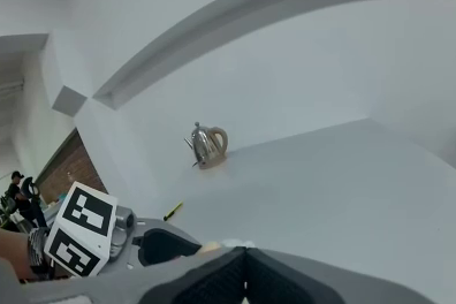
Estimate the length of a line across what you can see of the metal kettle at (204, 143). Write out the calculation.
Actual size ~ 17.7 cm
Edge pixels: (194, 150), (224, 133)
Size in the image = sqrt((224 - 194)**2 + (150 - 133)**2) = 34 px
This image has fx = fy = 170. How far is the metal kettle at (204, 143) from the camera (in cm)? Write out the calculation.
Distance from the camera = focal length * actual size / size in the image = 170 * 17.7 / 34 = 88.5 cm
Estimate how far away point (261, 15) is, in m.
0.672
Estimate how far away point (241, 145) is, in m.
0.987
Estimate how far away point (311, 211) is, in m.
0.338
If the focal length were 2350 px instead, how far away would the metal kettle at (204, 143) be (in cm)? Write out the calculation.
Distance from the camera = focal length * actual size / size in the image = 2350 * 17.7 / 34 = 1223.4 cm
